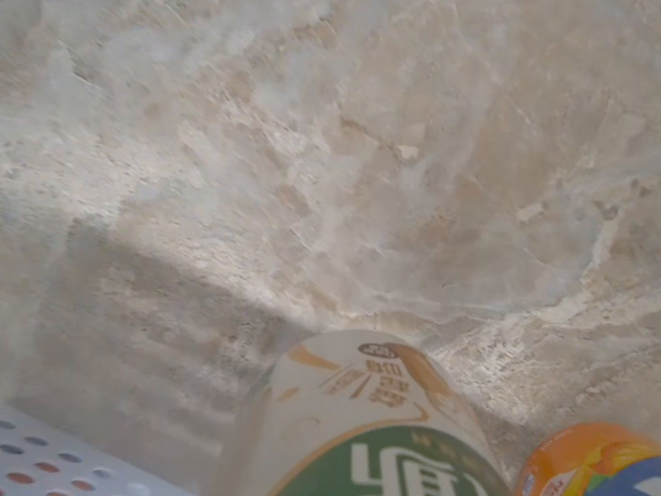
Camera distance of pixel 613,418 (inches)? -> ~8.7 in.
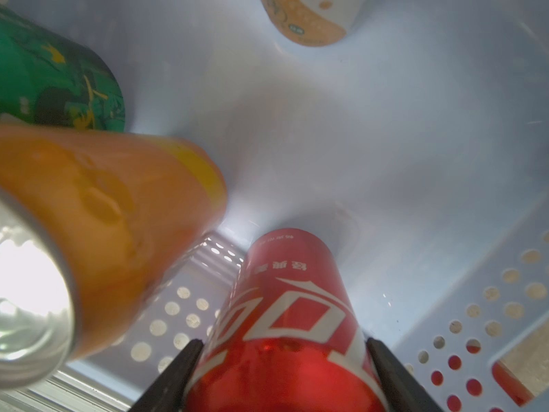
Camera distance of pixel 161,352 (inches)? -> ~4.8 in.
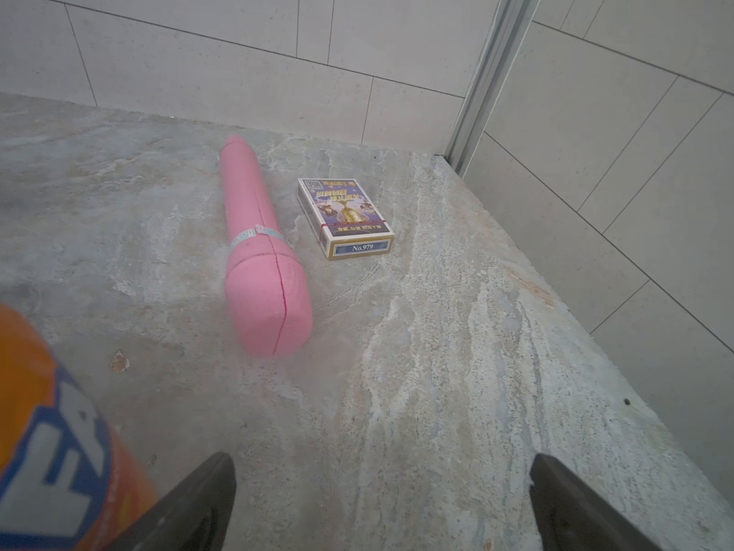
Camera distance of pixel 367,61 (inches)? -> ~16.2 in.
